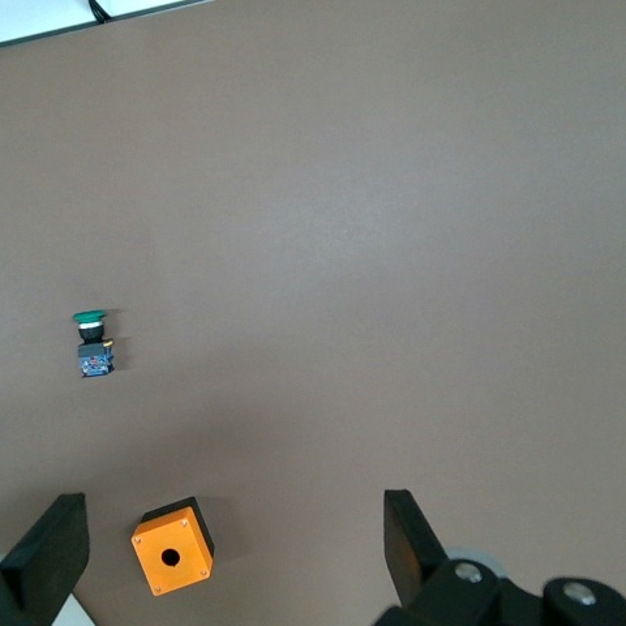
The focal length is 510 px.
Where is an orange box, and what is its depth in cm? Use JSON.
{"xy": [171, 540], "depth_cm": 58.7}
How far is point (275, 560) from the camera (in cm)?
65.2
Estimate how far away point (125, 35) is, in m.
0.606
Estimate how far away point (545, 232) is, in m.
0.624
